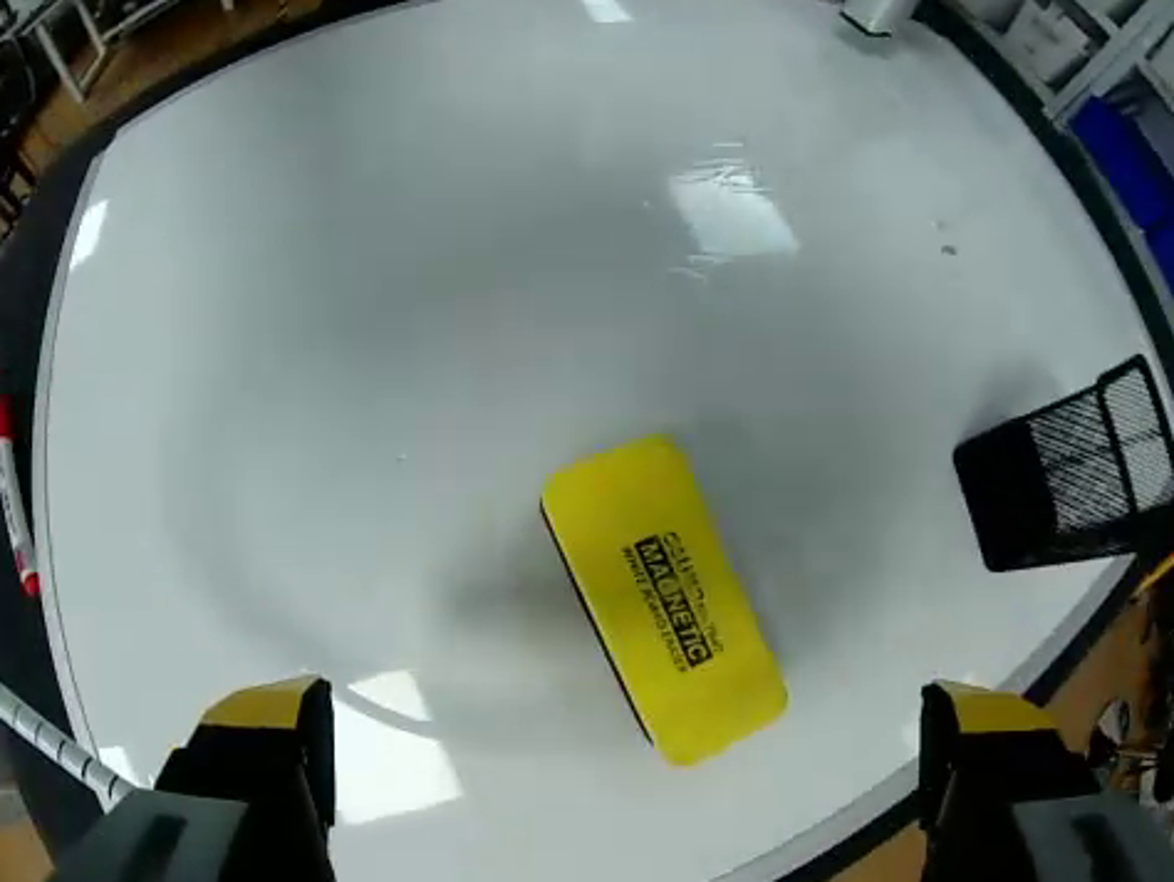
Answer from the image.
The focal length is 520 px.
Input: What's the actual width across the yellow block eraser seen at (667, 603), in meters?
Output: 0.048
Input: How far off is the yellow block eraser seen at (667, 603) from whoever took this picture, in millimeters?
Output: 164
